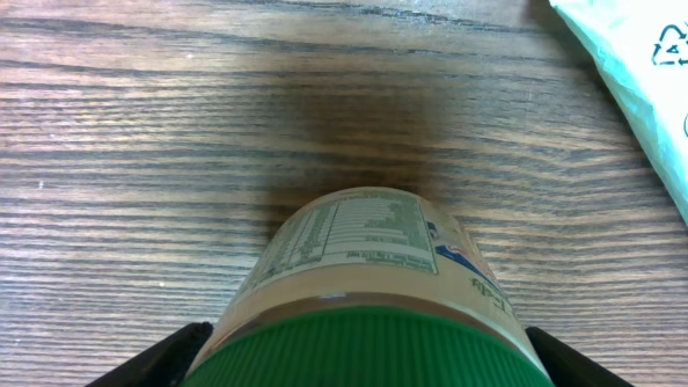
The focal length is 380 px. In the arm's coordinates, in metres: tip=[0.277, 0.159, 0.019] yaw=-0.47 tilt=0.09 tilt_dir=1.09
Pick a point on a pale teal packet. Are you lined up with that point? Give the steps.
Pale teal packet: pixel (663, 44)
Spot straight below the gripper: (367, 288)
Error right in the image ≈ 0.059 m
Error up in the image ≈ 0.071 m
Image right, in the arm's axes = (cos(yaw), sin(yaw)) = (cos(-0.47), sin(-0.47)) = (0.892, -0.453)
Image up, in the arm's axes = (-sin(yaw), cos(yaw)) = (0.453, 0.892)
Move = error right * image right + error up * image up = 0.059 * (0.892, -0.453) + 0.071 * (0.453, 0.892) = (0.085, 0.037) m
Target = tip + move = (0.277, 0.159) + (0.085, 0.037) = (0.362, 0.196) m
Length of the move = sqrt(0.085^2 + 0.037^2) = 0.093 m
Lined up (within 0.02 m)? 0.093 >= 0.02, so no
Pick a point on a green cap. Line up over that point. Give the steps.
Green cap: pixel (351, 360)
Spot straight below the gripper: (367, 288)
Error right in the image ≈ -0.002 m
Error up in the image ≈ 0.027 m (measured parallel to the ground, though from here the point appears below the landing spot)
Image right, in the arm's axes = (cos(yaw), sin(yaw)) = (cos(-0.47), sin(-0.47)) = (0.892, -0.453)
Image up, in the arm's axes = (-sin(yaw), cos(yaw)) = (0.453, 0.892)
Move = error right * image right + error up * image up = -0.002 * (0.892, -0.453) + 0.027 * (0.453, 0.892) = (0.010, 0.025) m
Target = tip + move = (0.277, 0.159) + (0.010, 0.025) = (0.287, 0.184) m
Length of the move = sqrt(0.010^2 + 0.025^2) = 0.027 m
Lined up before the move (within 0.02 m)? 0.027 >= 0.02, so no
